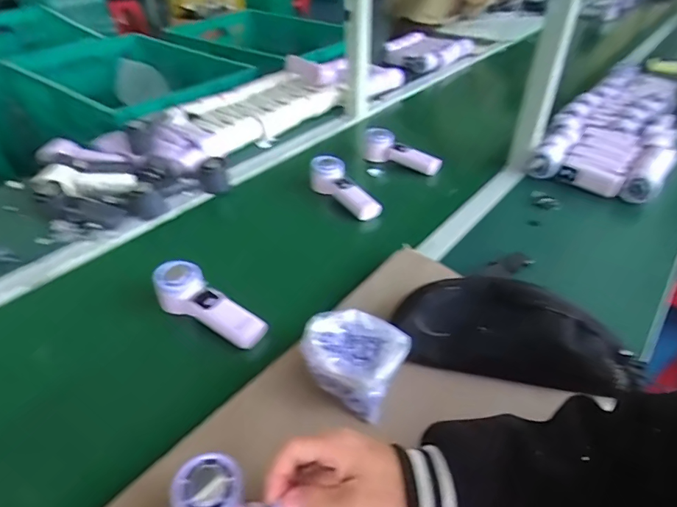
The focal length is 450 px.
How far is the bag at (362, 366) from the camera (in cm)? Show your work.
Edge pixels: (301, 338), (392, 379)
True size ≈ 11.5 cm
Size in pixels = √((392 - 301)² + (379 - 338)²) = 100 px
Depth = focal length × true size / size in pixels = 450 × 11.5 / 100 = 51.8 cm
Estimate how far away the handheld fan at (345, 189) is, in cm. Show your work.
Edge pixels: (310, 163), (382, 210)
True size ≈ 16.3 cm
Size in pixels = √((382 - 310)² + (210 - 163)²) = 86 px
Depth = focal length × true size / size in pixels = 450 × 16.3 / 86 = 85.3 cm
